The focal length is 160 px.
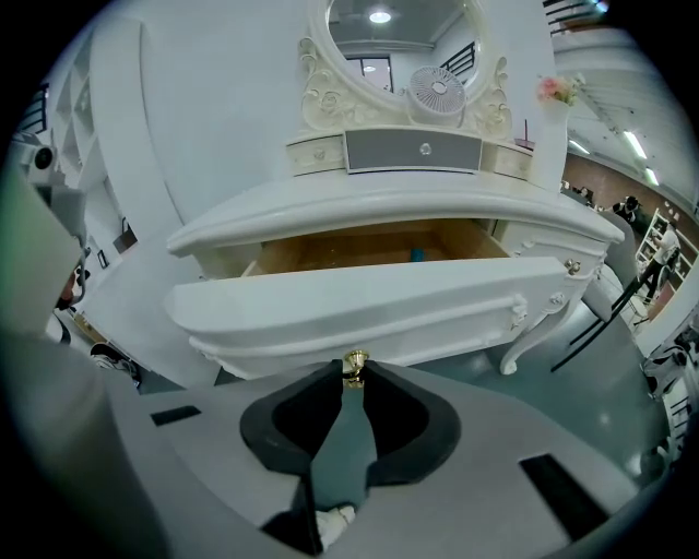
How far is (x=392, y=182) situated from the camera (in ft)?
0.567

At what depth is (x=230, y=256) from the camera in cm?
21.1

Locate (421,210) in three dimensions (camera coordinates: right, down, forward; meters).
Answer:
(0.066, -0.066, 0.145)

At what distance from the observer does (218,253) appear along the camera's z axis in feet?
0.671

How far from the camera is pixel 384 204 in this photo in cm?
14.0

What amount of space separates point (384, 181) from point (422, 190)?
56 millimetres

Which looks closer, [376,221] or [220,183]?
[376,221]

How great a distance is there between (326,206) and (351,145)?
156 mm

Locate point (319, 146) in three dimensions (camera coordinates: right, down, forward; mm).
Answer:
(-76, -307, 318)

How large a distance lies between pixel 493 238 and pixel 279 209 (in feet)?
0.837

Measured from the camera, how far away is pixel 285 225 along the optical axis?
14.4cm

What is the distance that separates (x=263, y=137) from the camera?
0.387 meters

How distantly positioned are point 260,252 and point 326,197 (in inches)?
5.05

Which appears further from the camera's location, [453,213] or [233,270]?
[233,270]

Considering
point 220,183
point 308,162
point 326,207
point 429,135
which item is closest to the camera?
point 326,207

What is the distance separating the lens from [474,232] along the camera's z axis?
20.5 centimetres

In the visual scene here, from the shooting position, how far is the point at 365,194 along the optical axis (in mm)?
141
